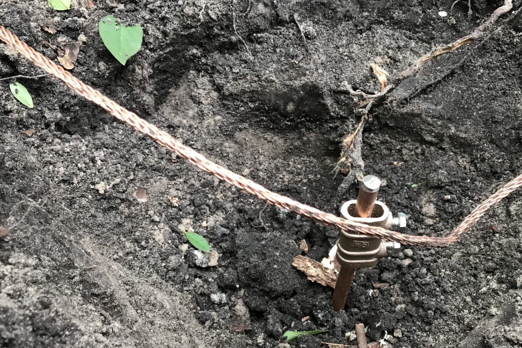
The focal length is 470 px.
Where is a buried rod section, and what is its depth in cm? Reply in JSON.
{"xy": [358, 211], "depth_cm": 38.6}
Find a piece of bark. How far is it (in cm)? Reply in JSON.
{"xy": [315, 271], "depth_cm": 50.4}
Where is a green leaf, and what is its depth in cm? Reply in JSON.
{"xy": [120, 38], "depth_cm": 50.0}
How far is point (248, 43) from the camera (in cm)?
56.8
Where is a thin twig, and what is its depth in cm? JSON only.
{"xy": [239, 34], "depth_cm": 55.8}
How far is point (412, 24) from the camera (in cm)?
59.9
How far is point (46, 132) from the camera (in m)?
0.473
